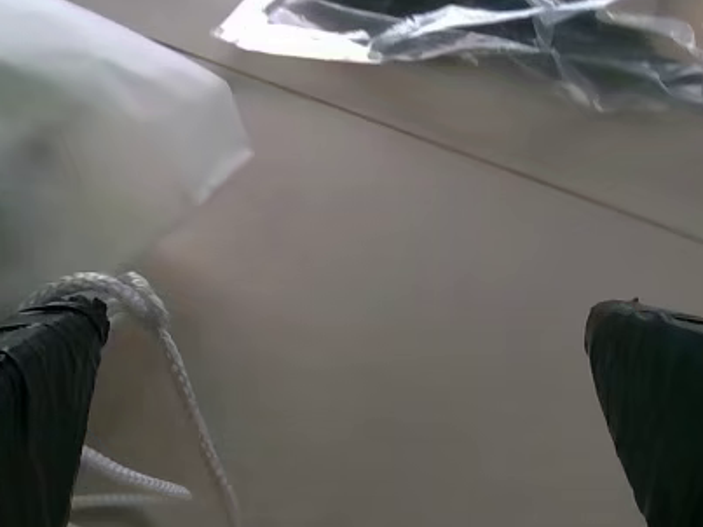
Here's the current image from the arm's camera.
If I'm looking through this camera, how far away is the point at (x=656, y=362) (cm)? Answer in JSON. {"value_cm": 8.7}
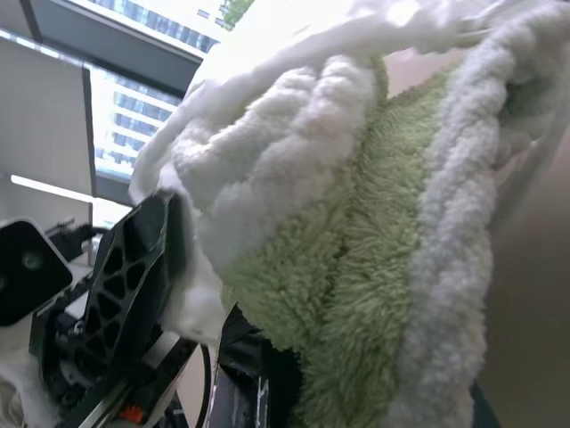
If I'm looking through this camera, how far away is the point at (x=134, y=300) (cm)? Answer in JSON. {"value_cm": 11.8}
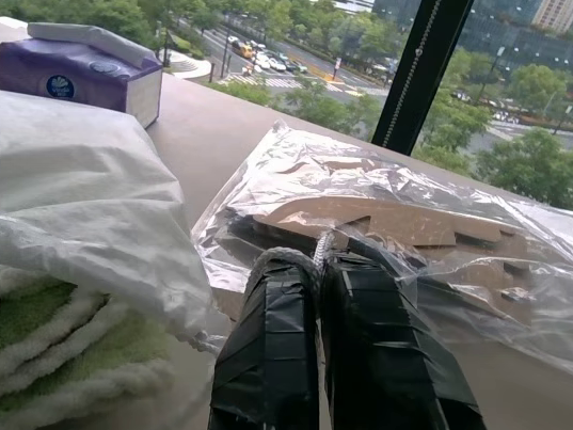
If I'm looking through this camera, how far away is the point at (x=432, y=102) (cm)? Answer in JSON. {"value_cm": 93.6}
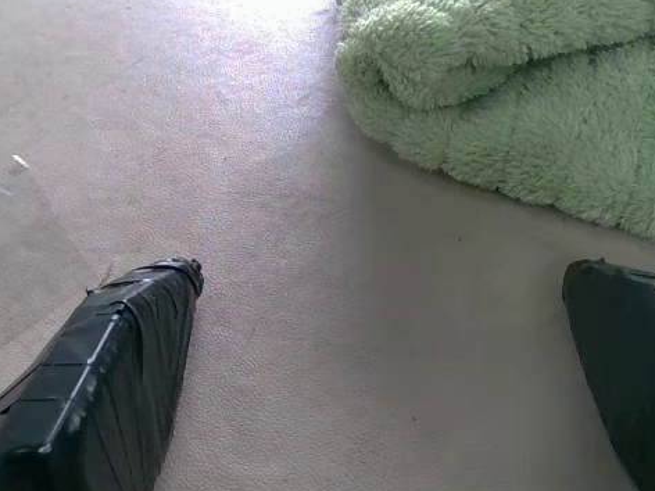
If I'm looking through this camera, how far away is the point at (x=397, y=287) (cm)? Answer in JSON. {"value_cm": 10.3}
